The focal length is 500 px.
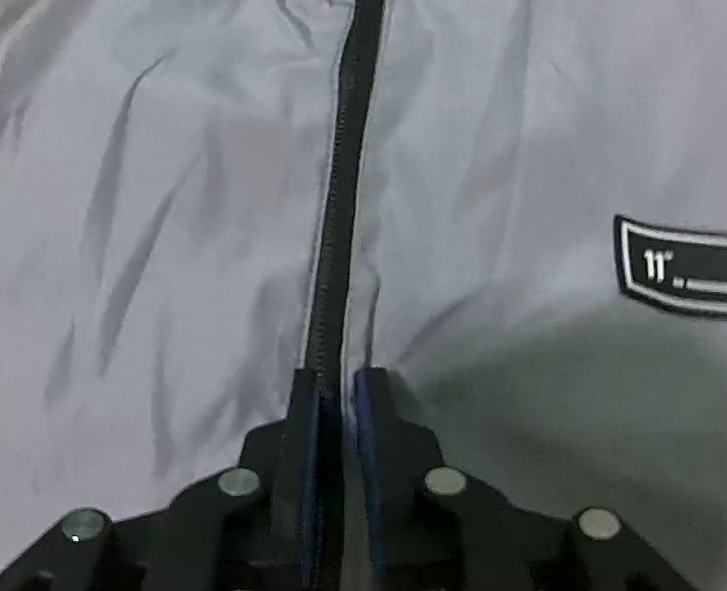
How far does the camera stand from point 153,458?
0.354ft

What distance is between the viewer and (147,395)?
0.369ft

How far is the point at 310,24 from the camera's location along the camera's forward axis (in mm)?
140

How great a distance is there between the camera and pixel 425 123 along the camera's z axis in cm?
12.4

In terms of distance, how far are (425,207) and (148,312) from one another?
74mm

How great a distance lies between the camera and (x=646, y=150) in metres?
0.112

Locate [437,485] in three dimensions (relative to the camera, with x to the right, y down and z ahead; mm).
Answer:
(13, 32, 79)

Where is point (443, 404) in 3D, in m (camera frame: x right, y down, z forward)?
(0.018, 0.024, 0.110)

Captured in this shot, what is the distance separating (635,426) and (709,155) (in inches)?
2.85

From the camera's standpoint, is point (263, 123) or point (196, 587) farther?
point (263, 123)

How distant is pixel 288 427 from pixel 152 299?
0.052 meters

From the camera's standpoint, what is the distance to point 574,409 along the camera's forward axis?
0.102 m

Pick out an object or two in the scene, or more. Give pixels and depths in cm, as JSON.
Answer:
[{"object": "zipper", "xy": [347, 154], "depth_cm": 12.3}, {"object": "grey jacket", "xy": [139, 204], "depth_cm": 12.7}]

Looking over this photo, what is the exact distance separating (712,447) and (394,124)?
11.4cm

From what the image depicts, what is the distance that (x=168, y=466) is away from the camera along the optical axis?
4.21 inches

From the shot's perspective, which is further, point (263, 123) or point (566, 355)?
point (263, 123)

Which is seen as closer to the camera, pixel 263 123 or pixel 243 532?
pixel 243 532

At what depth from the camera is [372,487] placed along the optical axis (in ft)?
0.274
